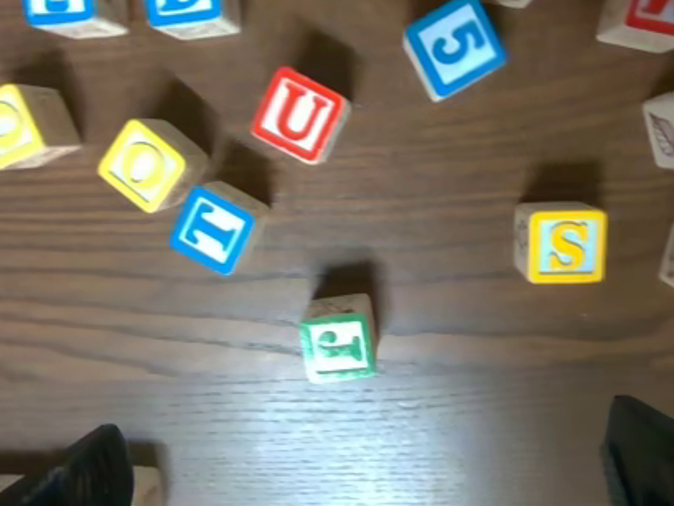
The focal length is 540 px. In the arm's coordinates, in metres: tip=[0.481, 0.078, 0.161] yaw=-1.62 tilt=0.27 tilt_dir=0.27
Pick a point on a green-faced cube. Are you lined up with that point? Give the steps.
Green-faced cube: at (338, 327)
Where the gripper would land: (380, 272)
Gap right in the image ≈ -0.017 m
Gap up in the image ≈ -0.020 m
Image right, in the arm's axes = (cos(yaw), sin(yaw)) = (cos(-1.62), sin(-1.62)) = (-0.049, -0.999)
Image up, in the arm's axes = (-sin(yaw), cos(yaw)) = (0.999, -0.049)
Move = gap right × image right + gap up × image up = -0.017 × (-0.049, -0.999) + (-0.020) × (0.999, -0.049) = (-0.019, 0.018) m
Goal = tip + move = (0.481, 0.078) + (-0.019, 0.018) = (0.462, 0.096) m
Length of the move = √((-0.019)² + 0.018²) = 0.026 m
Lined up (within 0.02 m)? 0.026 ≥ 0.02, so no
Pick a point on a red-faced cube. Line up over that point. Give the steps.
Red-faced cube: at (305, 111)
Where the gripper would land: (380, 272)
Gap right in the image ≈ -0.031 m
Gap up in the image ≈ 0.073 m
Image right, in the arm's axes = (cos(yaw), sin(yaw)) = (cos(-1.62), sin(-1.62)) = (-0.049, -0.999)
Image up, in the arm's axes = (-sin(yaw), cos(yaw)) = (0.999, -0.049)
Move = gap right × image right + gap up × image up = -0.031 × (-0.049, -0.999) + 0.073 × (0.999, -0.049) = (0.074, 0.027) m
Goal = tip + move = (0.481, 0.078) + (0.074, 0.027) = (0.555, 0.105) m
Length of the move = √(0.074² + 0.027²) = 0.079 m
Already lined up (within 0.02 m)? 0.079 ≥ 0.02, so no
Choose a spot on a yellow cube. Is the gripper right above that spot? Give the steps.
Yellow cube: at (18, 124)
Where the gripper would land: (380, 272)
Gap right in the image ≈ -0.156 m
Gap up in the image ≈ 0.067 m
Image right, in the arm's axes = (cos(yaw), sin(yaw)) = (cos(-1.62), sin(-1.62)) = (-0.049, -0.999)
Image up, in the arm's axes = (-sin(yaw), cos(yaw)) = (0.999, -0.049)
Move = gap right × image right + gap up × image up = -0.156 × (-0.049, -0.999) + 0.067 × (0.999, -0.049) = (0.075, 0.153) m
Goal = tip + move = (0.481, 0.078) + (0.075, 0.153) = (0.556, 0.231) m
Length of the move = √(0.075² + 0.153²) = 0.170 m
Lined up (within 0.02 m)? 0.170 ≥ 0.02, so no
